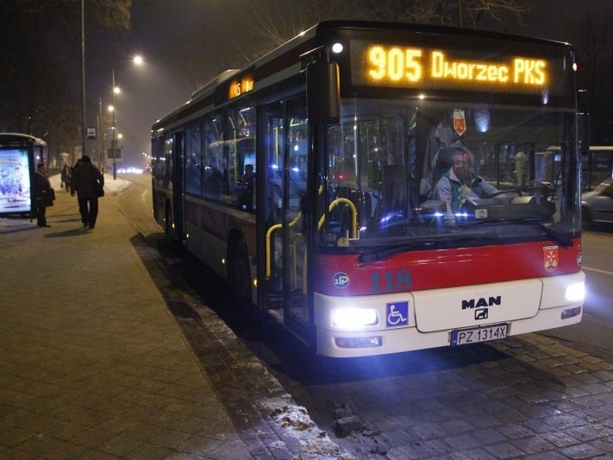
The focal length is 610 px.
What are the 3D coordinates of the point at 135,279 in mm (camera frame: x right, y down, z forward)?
(-2732, 787, 9863)

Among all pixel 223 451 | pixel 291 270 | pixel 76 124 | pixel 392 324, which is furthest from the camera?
pixel 76 124

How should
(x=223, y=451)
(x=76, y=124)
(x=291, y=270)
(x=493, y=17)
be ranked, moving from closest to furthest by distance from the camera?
(x=223, y=451) < (x=291, y=270) < (x=493, y=17) < (x=76, y=124)

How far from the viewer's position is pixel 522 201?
5465mm

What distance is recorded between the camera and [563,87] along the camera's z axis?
5.50m

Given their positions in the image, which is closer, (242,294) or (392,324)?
(392,324)

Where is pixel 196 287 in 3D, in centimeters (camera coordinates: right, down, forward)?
(-177, 93, 985)

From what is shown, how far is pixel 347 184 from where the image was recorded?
4865mm

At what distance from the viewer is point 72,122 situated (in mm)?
45582

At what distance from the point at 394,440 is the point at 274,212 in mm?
2855

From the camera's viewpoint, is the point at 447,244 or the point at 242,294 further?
the point at 242,294

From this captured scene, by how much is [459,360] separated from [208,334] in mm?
2768

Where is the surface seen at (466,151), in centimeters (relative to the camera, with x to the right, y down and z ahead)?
(137, -67, 520)

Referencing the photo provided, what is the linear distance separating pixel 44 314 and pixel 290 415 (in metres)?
4.38

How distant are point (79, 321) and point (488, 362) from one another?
4.71 metres

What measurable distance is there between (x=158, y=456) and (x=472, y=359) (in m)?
3.33

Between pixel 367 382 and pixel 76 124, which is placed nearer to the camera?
pixel 367 382

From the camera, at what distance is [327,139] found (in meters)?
4.79

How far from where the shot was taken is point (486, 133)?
206 inches

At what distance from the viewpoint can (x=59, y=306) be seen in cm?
808

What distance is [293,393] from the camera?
5292 millimetres

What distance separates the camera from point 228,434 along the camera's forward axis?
4329 mm

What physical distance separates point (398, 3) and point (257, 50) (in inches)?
277
